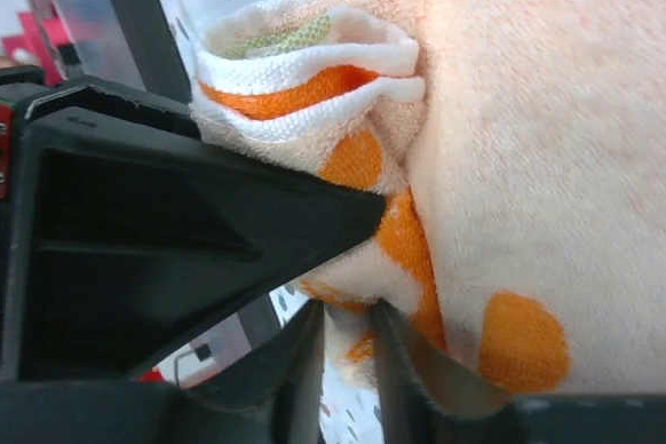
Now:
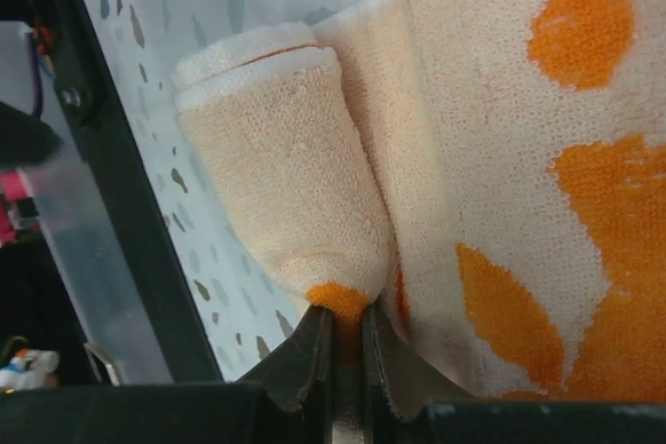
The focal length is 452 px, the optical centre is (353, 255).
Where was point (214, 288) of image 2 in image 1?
hidden
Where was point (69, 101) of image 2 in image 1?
out of view
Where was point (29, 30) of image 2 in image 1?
out of view
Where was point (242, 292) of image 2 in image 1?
hidden
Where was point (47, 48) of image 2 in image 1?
out of view
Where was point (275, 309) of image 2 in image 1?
hidden
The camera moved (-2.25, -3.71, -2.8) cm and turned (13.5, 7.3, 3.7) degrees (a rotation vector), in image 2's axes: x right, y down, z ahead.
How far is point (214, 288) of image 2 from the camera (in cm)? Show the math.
In image 1: hidden, so can't triangulate
Depth: about 27.3 cm
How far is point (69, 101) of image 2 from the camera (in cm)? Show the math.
In image 1: out of view, so can't triangulate
Depth: about 32.7 cm
